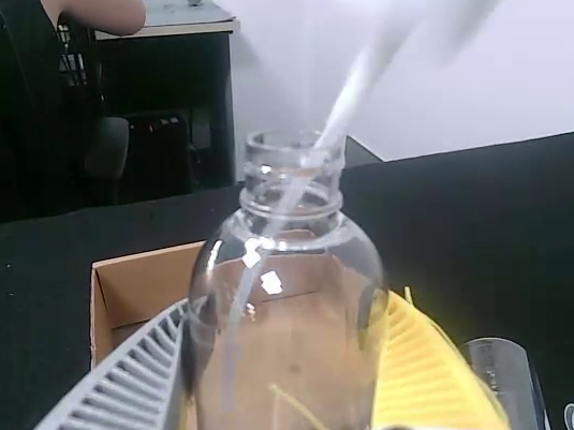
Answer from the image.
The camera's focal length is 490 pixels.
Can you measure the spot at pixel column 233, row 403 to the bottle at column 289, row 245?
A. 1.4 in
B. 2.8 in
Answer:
A
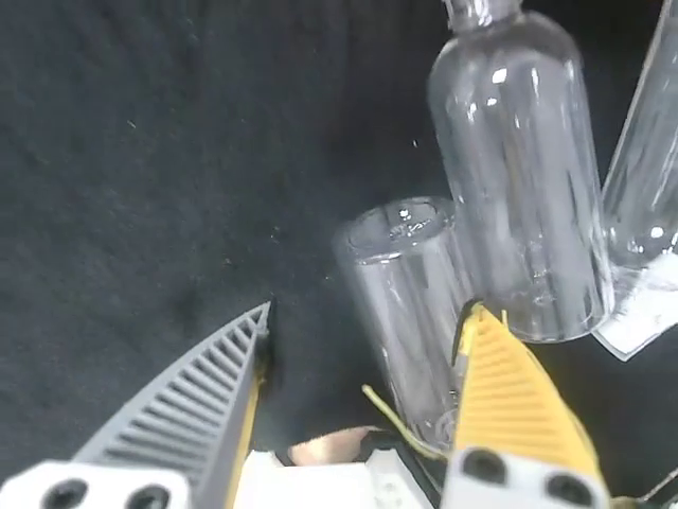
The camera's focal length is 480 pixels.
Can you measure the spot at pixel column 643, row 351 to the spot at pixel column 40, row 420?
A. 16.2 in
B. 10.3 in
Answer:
B
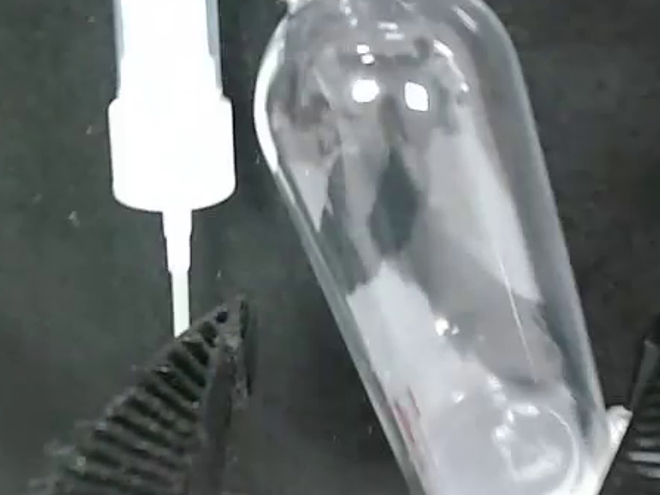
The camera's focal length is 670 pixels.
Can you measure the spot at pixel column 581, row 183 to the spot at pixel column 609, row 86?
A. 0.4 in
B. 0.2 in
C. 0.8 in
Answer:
C
